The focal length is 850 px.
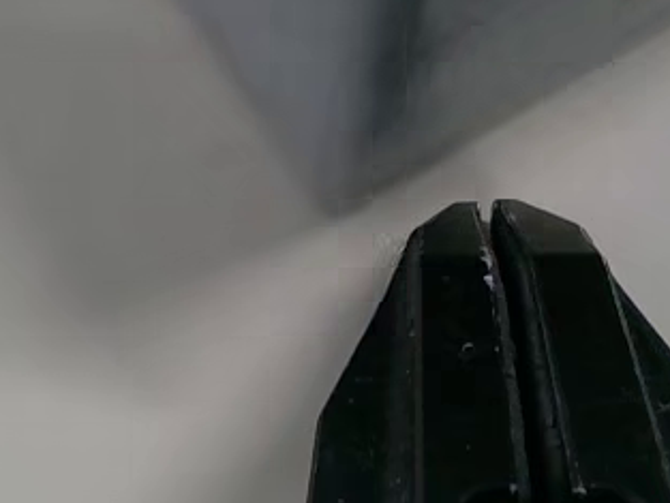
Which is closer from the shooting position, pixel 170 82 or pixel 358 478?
pixel 358 478

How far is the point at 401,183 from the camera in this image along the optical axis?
4.14 inches

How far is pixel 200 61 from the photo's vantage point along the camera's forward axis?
4.24 inches

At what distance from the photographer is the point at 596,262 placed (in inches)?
2.94

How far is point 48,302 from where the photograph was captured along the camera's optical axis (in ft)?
0.322

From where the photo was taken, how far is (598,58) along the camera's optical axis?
4.13 inches

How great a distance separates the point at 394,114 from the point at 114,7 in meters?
0.051

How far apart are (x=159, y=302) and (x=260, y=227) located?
0.56 inches

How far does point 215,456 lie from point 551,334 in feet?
0.141

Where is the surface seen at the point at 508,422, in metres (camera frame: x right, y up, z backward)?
(0.013, -0.013, -0.063)

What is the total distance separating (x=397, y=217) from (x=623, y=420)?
4.8 cm

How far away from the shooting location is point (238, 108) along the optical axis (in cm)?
10.6

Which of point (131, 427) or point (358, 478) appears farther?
point (131, 427)

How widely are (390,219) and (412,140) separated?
1.7cm

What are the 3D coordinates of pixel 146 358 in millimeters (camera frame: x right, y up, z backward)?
(-21, -12, -97)

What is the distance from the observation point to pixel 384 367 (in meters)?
0.070

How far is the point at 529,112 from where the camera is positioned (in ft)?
0.354

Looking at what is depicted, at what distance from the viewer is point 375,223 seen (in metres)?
0.104

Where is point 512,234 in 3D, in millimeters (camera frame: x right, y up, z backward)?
(17, 2, -81)
